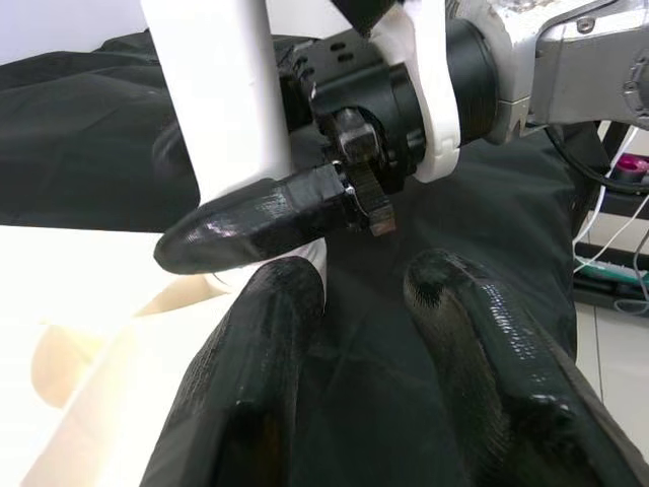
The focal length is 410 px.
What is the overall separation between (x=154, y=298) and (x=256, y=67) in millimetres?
93

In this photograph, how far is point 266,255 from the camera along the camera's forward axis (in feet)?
0.434

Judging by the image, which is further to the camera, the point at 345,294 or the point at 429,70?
the point at 345,294

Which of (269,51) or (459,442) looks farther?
(269,51)

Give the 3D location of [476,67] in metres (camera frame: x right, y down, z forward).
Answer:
(0.051, -0.060, 0.140)

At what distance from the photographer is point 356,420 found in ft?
0.556

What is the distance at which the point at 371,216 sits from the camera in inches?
4.94

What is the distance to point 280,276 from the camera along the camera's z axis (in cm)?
8.5

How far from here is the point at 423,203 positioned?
0.274 metres

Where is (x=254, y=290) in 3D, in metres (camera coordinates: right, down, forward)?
(-0.014, 0.009, 0.079)

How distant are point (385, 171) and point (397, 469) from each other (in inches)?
4.32

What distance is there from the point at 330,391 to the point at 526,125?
13.5cm

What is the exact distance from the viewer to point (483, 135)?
156 millimetres

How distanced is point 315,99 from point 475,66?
0.057 m

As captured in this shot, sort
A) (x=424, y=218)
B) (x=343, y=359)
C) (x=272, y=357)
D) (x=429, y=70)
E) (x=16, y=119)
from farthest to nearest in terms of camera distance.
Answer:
(x=16, y=119), (x=424, y=218), (x=343, y=359), (x=429, y=70), (x=272, y=357)

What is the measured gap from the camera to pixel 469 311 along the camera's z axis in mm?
69

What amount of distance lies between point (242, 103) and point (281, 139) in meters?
0.018

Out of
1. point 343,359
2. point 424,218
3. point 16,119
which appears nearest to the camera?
point 343,359

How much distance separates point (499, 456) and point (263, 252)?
0.090 metres

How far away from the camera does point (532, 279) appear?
0.737 feet

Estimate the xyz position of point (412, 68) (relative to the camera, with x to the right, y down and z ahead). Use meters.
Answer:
(0.026, -0.054, 0.128)

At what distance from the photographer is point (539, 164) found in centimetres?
29.9
